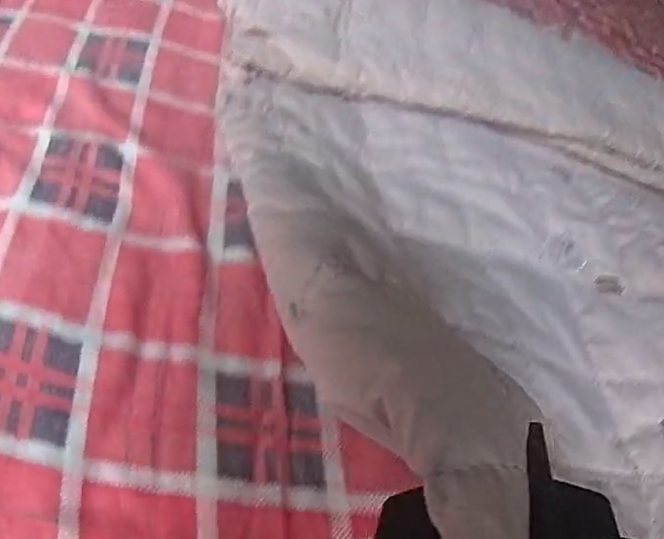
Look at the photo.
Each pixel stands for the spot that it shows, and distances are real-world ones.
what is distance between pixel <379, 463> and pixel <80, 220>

15.7cm

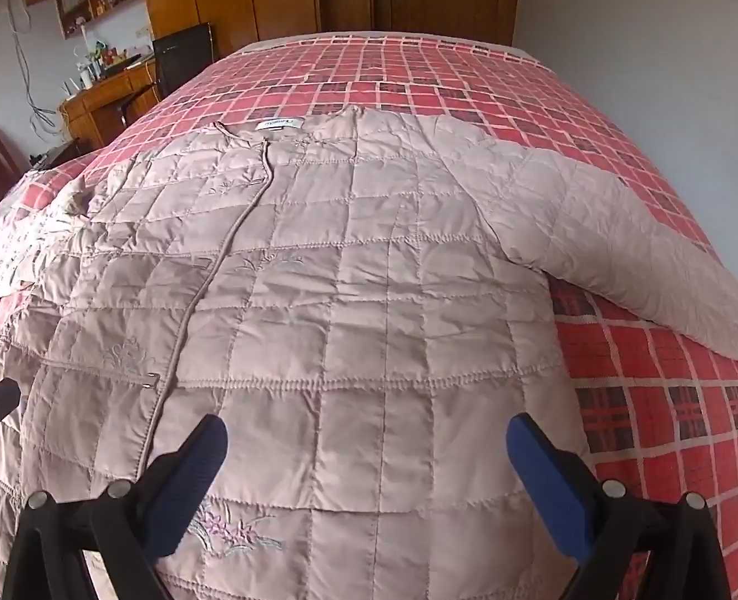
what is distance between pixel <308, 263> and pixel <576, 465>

17.3cm

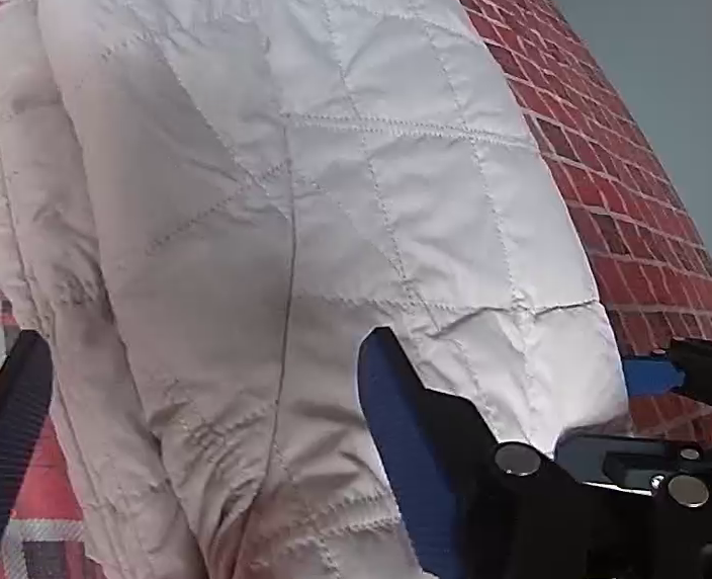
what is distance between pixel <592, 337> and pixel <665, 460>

5.7cm

